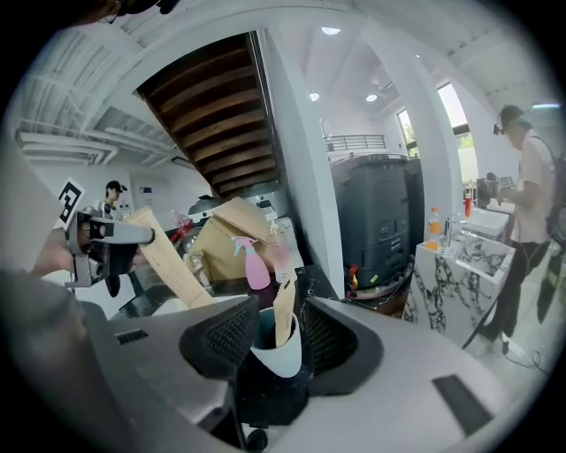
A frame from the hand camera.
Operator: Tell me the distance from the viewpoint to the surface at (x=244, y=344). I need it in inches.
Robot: Approximately 3.0 in.
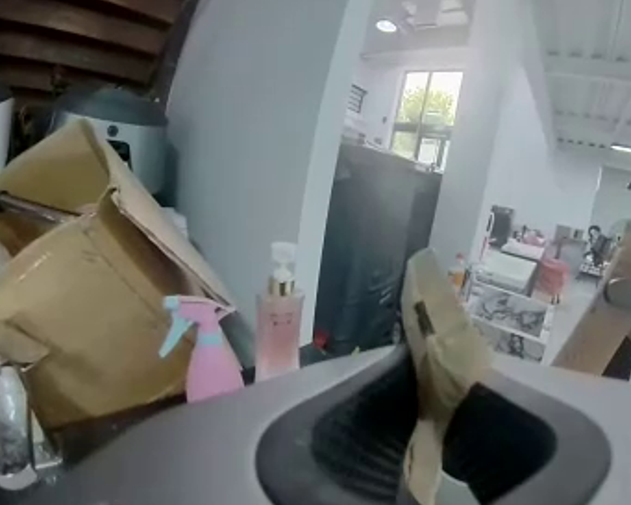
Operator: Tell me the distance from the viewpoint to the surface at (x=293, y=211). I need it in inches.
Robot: Approximately 32.1 in.
